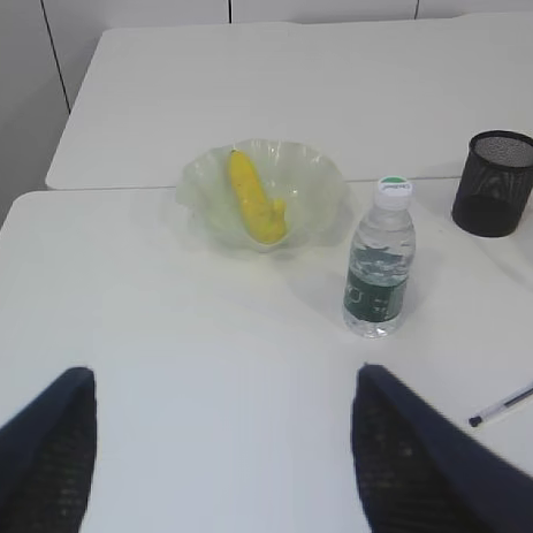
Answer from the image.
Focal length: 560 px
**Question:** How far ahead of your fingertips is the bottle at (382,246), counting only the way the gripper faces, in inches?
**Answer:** 15.6

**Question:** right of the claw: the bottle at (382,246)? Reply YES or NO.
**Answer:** YES

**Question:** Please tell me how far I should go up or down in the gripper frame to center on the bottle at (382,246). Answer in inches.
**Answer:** 4.2 down

